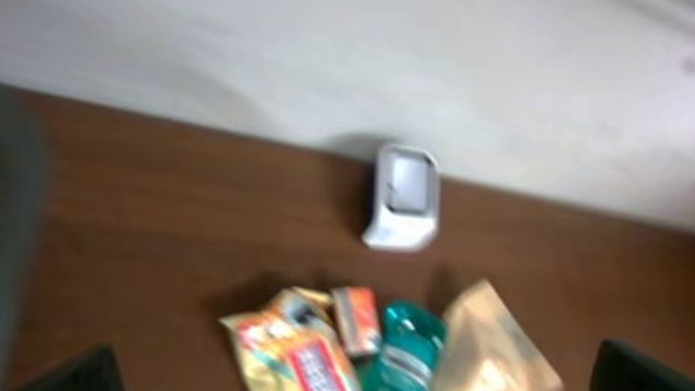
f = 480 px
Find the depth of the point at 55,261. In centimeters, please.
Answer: 49.4 cm.
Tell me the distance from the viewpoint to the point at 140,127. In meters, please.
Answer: 0.599 m.
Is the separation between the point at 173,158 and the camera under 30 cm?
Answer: No.
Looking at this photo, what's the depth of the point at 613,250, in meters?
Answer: 0.880 m.
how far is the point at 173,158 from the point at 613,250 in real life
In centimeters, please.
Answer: 78.1 cm.
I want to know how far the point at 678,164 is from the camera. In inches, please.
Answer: 30.9 in.
